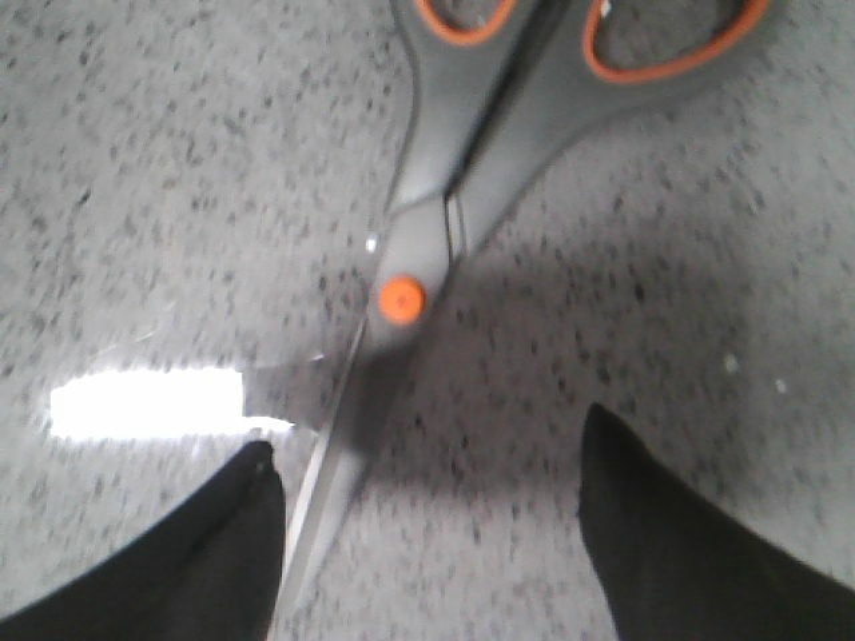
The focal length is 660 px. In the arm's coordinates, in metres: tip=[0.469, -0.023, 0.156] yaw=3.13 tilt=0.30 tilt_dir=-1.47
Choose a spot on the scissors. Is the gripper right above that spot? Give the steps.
Scissors: at (512, 87)
Going straight down, the gripper lands at: (444, 427)
Offset right in the picture ≈ 0.017 m
Offset up in the picture ≈ 0.078 m
Picture right, in the arm's axes = (cos(yaw), sin(yaw)) = (cos(3.13), sin(3.13)) = (-1.000, 0.012)
Picture up, in the arm's axes = (-sin(yaw), cos(yaw)) = (-0.012, -1.000)
Move = offset right × picture right + offset up × picture up = 0.017 × (-1.000, 0.012) + 0.078 × (-0.012, -1.000) = (-0.018, -0.078) m
Goal = tip + move = (0.469, -0.023) + (-0.018, -0.078) = (0.451, -0.101) m
Distance to move = √((-0.018)² + (-0.078)²) = 0.080 m
Lined up (within 0.02 m)? 0.080 ≥ 0.02, so no
